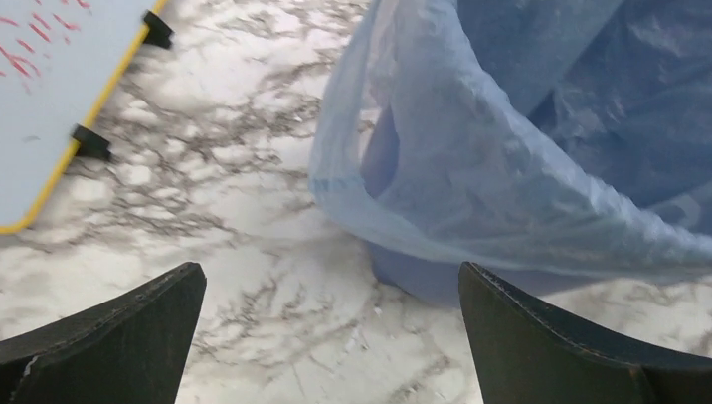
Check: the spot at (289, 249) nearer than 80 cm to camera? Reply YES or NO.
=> YES.
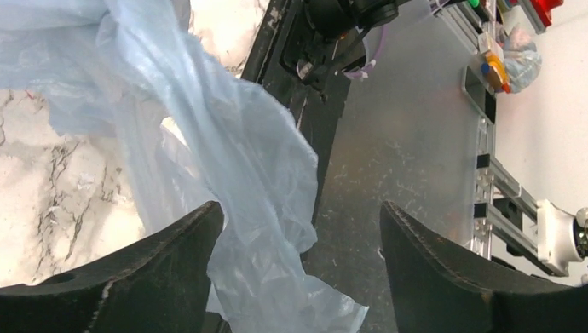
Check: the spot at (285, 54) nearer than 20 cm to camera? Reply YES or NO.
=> NO.
